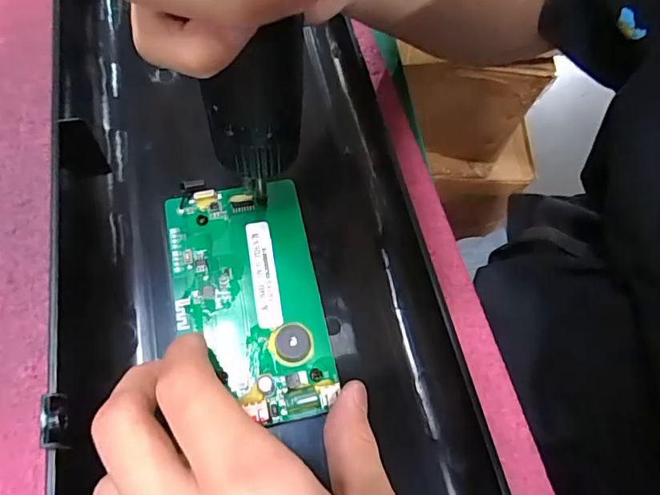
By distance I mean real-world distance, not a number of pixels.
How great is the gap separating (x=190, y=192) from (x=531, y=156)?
79.6 centimetres

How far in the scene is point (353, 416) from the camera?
0.179m

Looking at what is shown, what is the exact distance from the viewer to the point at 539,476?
7.72 inches

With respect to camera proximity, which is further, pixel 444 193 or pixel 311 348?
pixel 444 193

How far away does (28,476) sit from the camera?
0.616ft

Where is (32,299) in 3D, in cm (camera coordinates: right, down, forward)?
(-12.8, 2.3, 21.7)

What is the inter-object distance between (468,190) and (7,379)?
2.619 ft

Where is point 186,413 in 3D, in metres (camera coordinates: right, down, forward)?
(-0.040, 0.046, 0.139)

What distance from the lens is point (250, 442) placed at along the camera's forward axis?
0.131 m

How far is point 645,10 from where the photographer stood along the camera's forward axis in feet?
0.859

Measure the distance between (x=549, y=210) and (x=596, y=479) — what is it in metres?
0.216

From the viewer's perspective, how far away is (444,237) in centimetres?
24.0

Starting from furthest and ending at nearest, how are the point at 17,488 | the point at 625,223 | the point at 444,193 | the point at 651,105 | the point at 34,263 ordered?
the point at 444,193
the point at 625,223
the point at 651,105
the point at 34,263
the point at 17,488

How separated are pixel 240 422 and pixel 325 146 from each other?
0.207 meters

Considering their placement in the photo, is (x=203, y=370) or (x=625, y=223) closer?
(x=203, y=370)

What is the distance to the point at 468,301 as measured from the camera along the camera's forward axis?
0.742ft

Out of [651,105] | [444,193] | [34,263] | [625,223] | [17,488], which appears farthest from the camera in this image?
[444,193]

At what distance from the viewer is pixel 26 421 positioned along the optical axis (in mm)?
195

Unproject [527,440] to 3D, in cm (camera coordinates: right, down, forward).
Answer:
(7.9, 7.7, 20.1)

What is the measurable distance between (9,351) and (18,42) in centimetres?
17.5

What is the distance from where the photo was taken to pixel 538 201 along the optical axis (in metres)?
0.436

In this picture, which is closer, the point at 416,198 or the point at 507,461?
the point at 507,461
